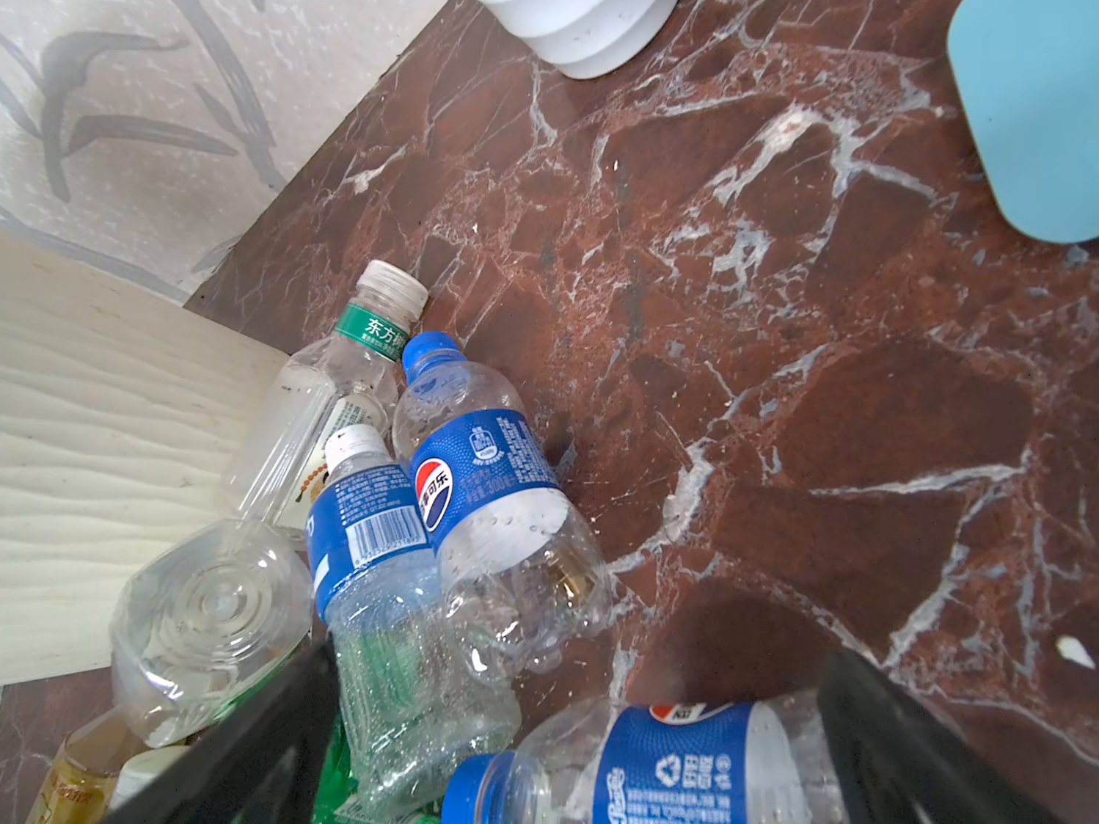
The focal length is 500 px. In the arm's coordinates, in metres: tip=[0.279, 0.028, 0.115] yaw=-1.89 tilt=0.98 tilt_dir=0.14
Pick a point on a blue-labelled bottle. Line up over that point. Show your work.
Blue-labelled bottle: at (670, 775)
Where the gripper would land: (731, 633)
Offset right in the image ≈ -0.002 m
Offset up in the image ≈ -0.028 m
Image right, in the arm's axes = (cos(yaw), sin(yaw)) = (cos(-1.89), sin(-1.89)) = (-0.314, -0.949)
Image up, in the arm's axes = (-sin(yaw), cos(yaw)) = (0.949, -0.314)
Move = offset right × image right + offset up × image up = -0.002 × (-0.314, -0.949) + (-0.028) × (0.949, -0.314) = (-0.026, 0.011) m
Goal = tip + move = (0.279, 0.028) + (-0.026, 0.011) = (0.253, 0.039) m
Distance to move = √((-0.026)² + 0.011²) = 0.028 m
Already lined up (within 0.02 m)? 0.028 ≥ 0.02, so no
